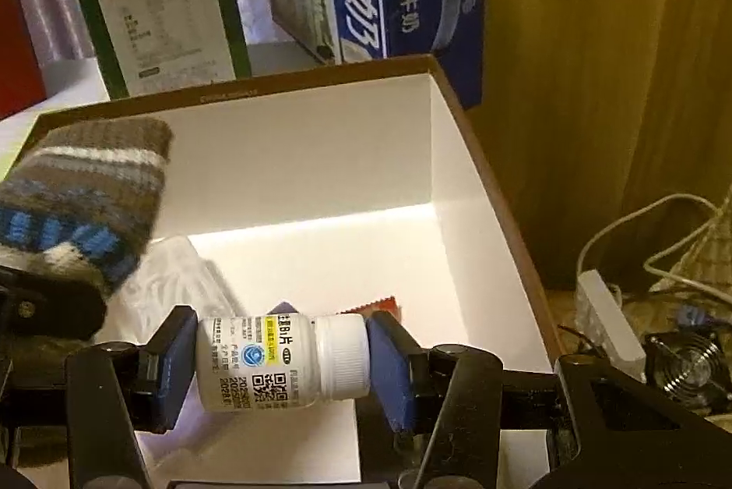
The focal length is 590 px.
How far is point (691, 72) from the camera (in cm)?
56.4
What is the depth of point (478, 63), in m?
0.455
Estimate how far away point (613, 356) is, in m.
0.532
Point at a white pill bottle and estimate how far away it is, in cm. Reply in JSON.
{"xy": [259, 363], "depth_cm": 13.4}
